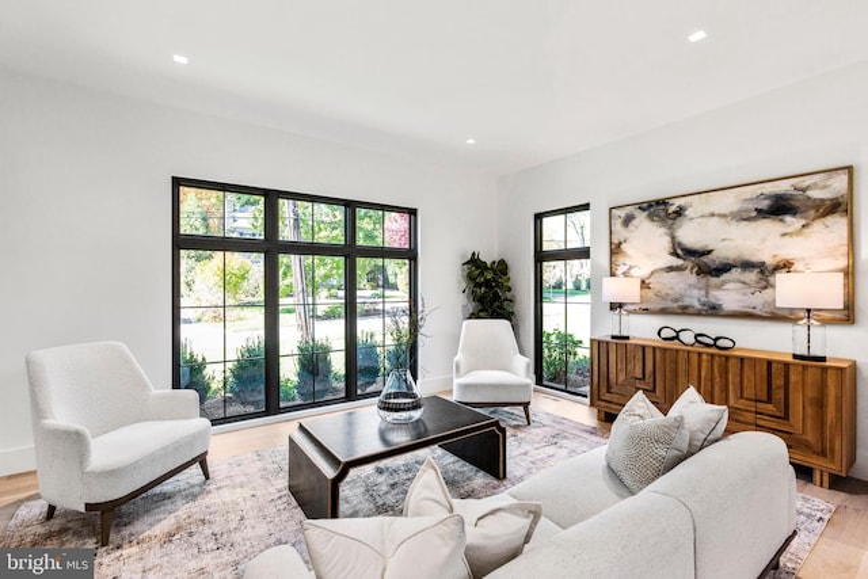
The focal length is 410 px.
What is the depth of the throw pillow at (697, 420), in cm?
166.8
